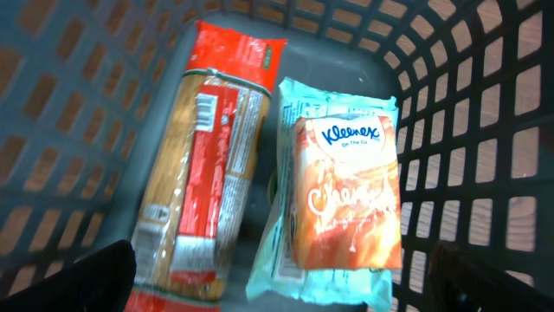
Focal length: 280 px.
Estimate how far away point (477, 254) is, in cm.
15.4
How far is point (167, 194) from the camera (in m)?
0.223
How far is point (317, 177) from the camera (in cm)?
13.2
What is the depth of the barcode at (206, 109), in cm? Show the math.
True span ~ 3.2 cm
Edge pixels: (205, 131), (207, 94)
Apparent span = sqrt((207 - 205)**2 + (131 - 94)**2) = 37 px
Depth = focal length * true span / apparent span = 280 * 3.2 / 37 = 24.2 cm
